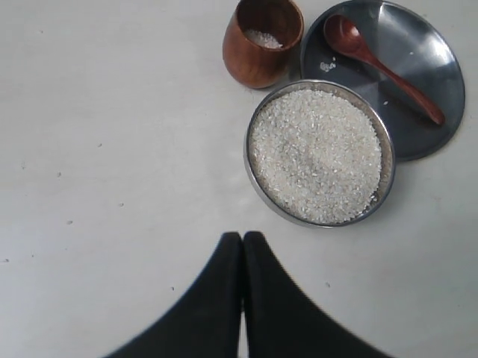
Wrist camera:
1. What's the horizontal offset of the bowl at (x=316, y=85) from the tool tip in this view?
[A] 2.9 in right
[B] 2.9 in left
A
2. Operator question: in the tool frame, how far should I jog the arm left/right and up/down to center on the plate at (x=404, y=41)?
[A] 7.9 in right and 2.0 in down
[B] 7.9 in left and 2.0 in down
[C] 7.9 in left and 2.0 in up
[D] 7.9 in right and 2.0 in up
D
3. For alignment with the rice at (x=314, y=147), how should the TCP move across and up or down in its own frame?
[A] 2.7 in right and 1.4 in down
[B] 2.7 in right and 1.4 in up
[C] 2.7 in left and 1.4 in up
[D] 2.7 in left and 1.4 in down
A
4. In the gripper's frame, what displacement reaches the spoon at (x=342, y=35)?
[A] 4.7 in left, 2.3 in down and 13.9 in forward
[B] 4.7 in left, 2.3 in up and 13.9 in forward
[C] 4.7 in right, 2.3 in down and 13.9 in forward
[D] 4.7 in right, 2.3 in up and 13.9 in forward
D
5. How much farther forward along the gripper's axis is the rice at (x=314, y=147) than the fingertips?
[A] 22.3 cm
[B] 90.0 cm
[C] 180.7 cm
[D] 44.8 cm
A
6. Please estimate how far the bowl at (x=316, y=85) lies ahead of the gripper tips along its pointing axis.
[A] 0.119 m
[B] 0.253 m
B
